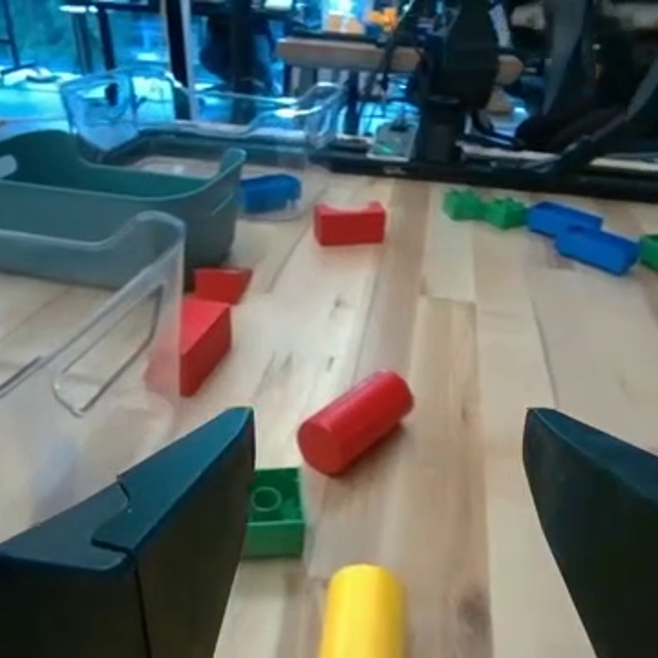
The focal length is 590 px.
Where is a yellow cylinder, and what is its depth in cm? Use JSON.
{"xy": [362, 613], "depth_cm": 19.3}
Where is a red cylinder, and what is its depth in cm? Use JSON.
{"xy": [355, 421], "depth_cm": 28.4}
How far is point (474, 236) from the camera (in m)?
0.56
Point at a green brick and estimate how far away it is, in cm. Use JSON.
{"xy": [275, 512], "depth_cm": 24.1}
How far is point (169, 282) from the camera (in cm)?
24.8
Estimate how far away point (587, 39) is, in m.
0.34
